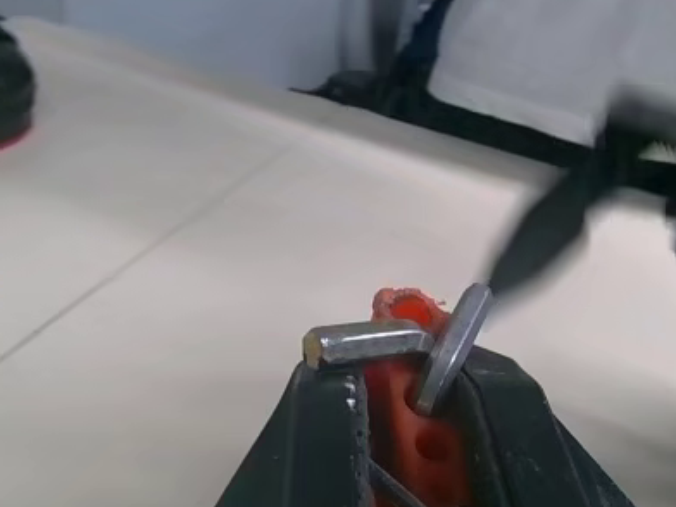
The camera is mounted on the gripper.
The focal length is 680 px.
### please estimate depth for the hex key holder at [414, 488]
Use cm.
7.5 centimetres

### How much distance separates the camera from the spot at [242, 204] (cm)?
45.9 centimetres

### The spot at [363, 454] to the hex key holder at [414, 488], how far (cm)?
1.3 centimetres

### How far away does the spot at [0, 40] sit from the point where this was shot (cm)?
48.2 centimetres

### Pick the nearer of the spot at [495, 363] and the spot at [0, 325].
the spot at [495, 363]

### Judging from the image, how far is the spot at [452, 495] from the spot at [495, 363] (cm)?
1.7 centimetres

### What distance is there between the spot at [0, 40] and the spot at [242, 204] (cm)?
20.8 centimetres

